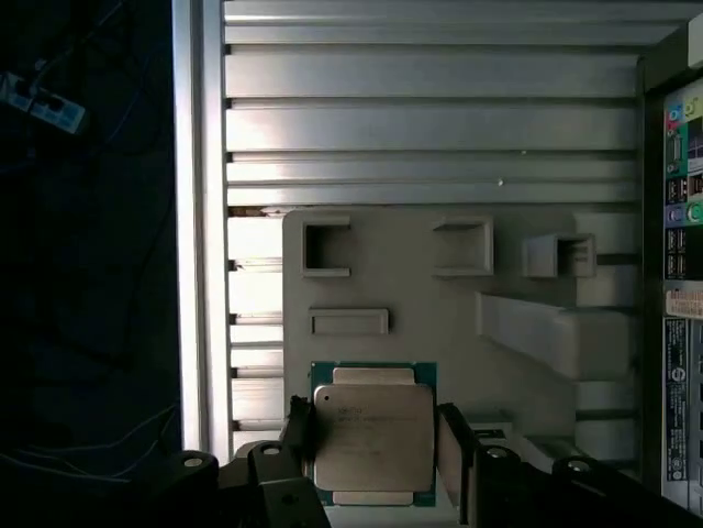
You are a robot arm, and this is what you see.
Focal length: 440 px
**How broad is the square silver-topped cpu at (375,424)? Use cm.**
4 centimetres.

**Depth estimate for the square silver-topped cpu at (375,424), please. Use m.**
0.15 metres.

